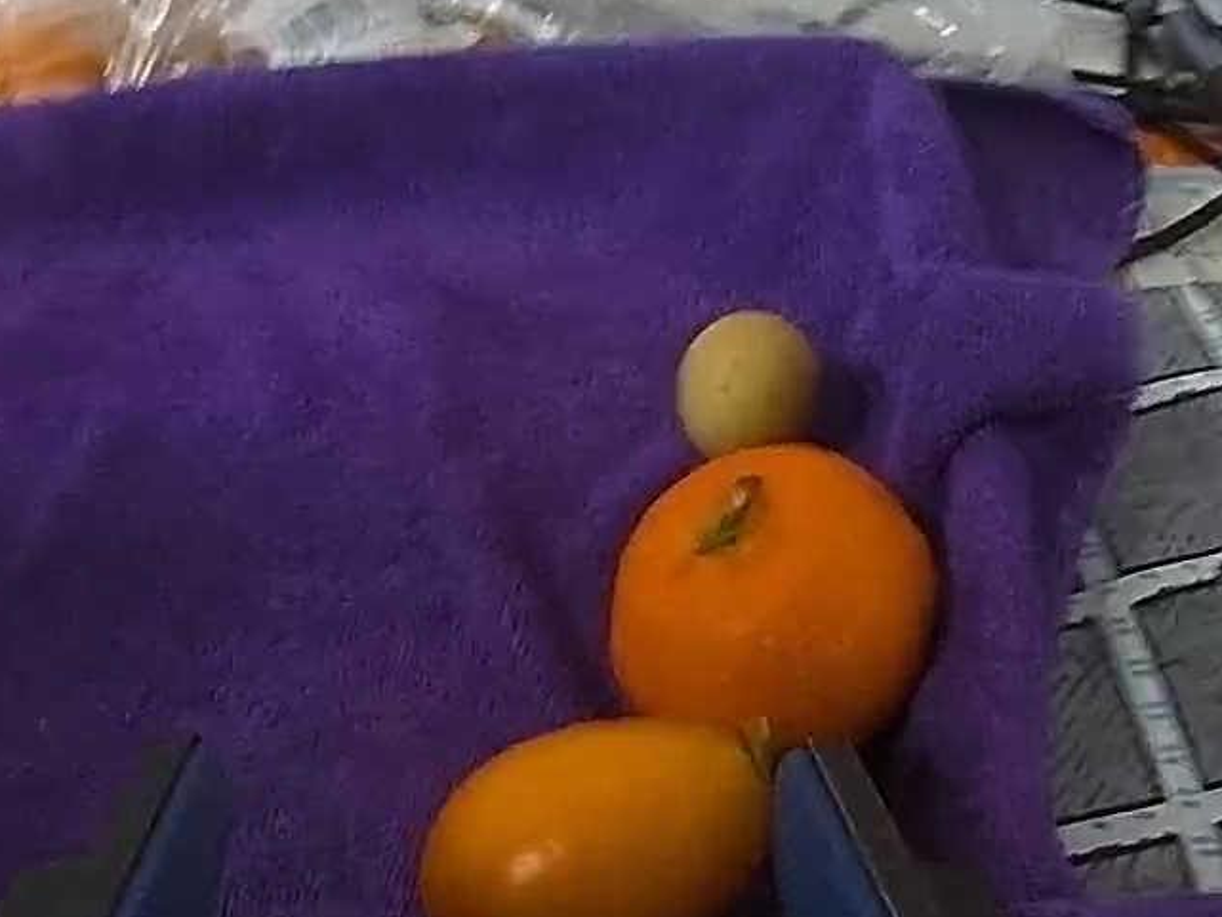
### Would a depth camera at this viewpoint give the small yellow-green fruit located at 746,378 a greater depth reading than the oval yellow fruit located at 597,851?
Yes.

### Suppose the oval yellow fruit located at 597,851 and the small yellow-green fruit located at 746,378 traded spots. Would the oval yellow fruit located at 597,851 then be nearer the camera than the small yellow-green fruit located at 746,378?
No.

